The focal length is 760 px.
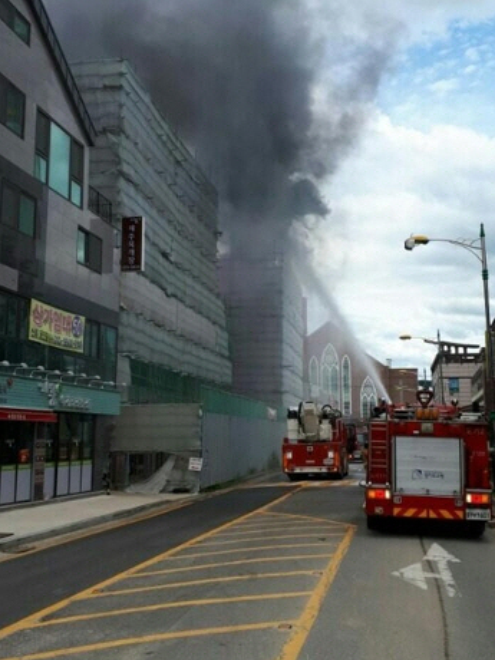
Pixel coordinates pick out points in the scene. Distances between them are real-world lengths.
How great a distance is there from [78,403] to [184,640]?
17.1 meters

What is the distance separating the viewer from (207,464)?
88.7ft

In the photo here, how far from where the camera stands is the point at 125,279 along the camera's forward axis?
31.1 metres

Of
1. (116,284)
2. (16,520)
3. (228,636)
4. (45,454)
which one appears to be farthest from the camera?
(116,284)

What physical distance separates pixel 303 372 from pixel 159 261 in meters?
34.4

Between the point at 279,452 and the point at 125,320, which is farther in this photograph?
the point at 279,452

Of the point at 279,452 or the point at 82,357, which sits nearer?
the point at 82,357

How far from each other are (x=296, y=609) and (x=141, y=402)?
22922mm

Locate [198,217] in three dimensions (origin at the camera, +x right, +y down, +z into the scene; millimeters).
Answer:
(-2829, -6571, 44367)

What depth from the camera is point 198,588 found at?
833cm

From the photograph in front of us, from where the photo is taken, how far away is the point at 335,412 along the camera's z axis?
105ft

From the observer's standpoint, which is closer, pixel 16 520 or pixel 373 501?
pixel 373 501

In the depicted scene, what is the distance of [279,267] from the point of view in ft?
176

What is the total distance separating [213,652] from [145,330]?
1086 inches

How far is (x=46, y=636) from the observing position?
21.7 ft

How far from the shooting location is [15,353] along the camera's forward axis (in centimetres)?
1969

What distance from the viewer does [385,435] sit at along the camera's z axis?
43.3 ft

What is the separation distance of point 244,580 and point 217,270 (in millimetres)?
41226

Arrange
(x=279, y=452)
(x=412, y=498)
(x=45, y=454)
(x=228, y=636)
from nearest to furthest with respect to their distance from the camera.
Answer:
(x=228, y=636), (x=412, y=498), (x=45, y=454), (x=279, y=452)

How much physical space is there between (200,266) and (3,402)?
2637 cm

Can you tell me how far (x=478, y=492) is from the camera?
41.1ft

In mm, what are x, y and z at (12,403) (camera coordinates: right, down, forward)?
(-5782, 1820, 18986)

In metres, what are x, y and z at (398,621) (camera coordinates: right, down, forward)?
(1.36, 2.63, 6.78)
